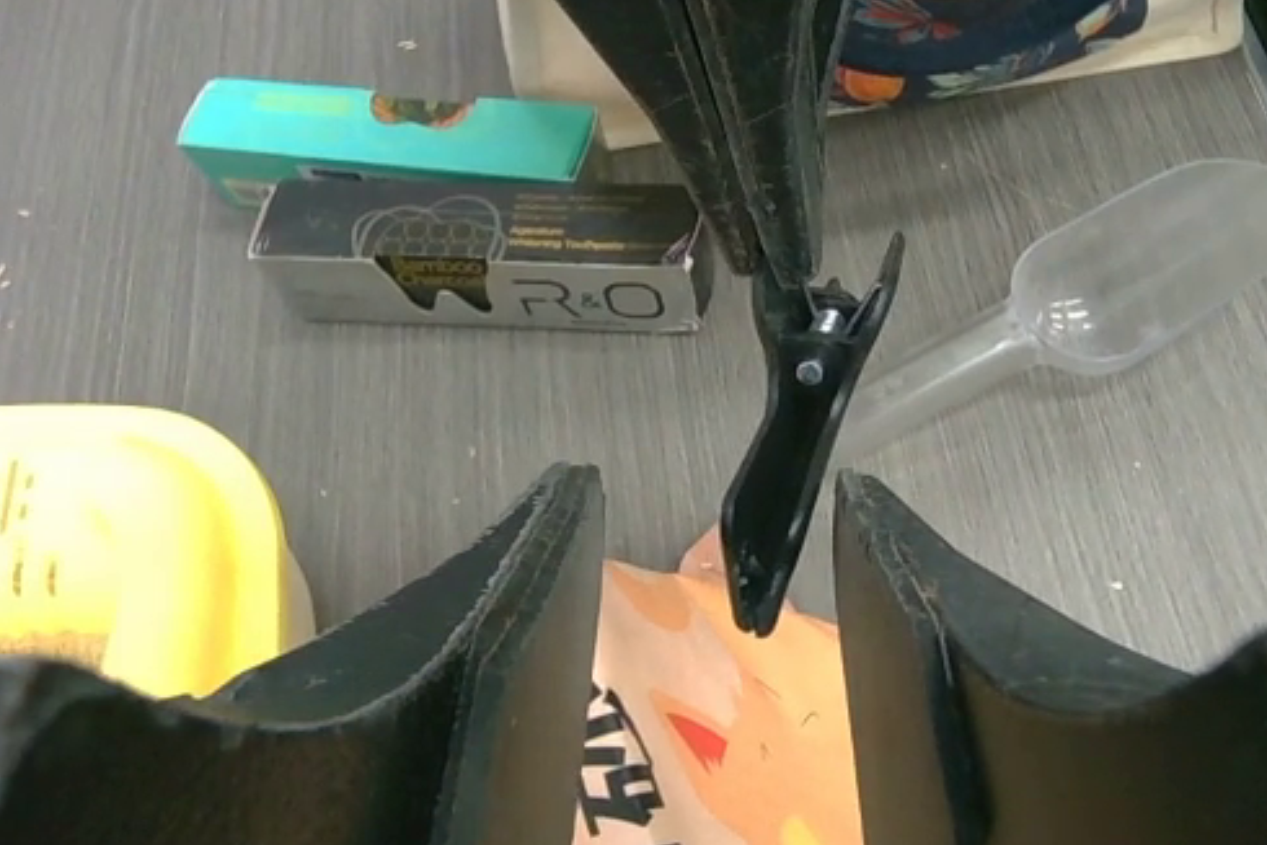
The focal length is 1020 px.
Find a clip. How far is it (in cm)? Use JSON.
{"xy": [792, 443], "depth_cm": 15.5}
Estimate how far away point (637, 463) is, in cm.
41.5
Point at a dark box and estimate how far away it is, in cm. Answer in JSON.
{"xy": [482, 254], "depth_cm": 40.6}
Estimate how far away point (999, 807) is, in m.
0.06
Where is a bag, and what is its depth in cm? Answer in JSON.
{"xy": [712, 779], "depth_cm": 22.7}
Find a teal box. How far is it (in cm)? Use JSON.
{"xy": [389, 133], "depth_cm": 43.6}
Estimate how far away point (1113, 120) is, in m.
0.47
